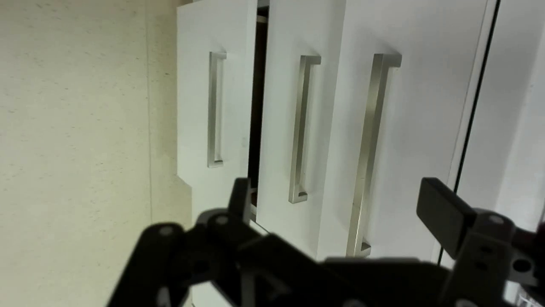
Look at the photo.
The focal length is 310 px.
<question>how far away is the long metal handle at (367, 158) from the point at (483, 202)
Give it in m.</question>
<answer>0.116m</answer>
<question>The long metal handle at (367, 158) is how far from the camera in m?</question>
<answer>0.355m</answer>
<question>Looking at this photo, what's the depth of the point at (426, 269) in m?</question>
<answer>0.093m</answer>
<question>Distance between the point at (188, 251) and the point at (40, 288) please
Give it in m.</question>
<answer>1.203m</answer>
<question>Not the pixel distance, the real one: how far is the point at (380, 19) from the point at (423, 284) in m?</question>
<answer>0.350m</answer>
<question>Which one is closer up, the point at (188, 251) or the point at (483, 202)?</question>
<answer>The point at (188, 251)</answer>
